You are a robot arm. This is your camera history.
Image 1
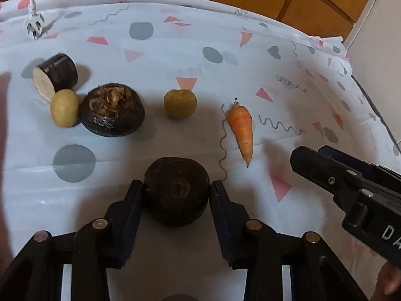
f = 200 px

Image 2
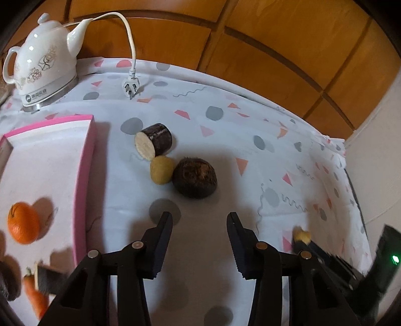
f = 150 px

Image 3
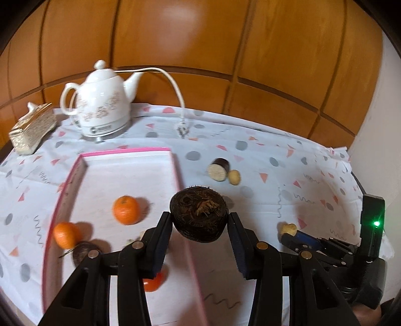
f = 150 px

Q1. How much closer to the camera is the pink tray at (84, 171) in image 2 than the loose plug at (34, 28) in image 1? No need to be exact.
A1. 9 cm

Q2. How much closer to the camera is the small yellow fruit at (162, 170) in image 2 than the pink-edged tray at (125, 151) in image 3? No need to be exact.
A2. 12 cm

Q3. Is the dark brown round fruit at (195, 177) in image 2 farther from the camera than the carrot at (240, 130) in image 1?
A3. no

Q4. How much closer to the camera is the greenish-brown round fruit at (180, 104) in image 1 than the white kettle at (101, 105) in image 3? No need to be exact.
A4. 11 cm

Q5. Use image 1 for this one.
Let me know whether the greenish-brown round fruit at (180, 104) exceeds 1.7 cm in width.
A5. yes

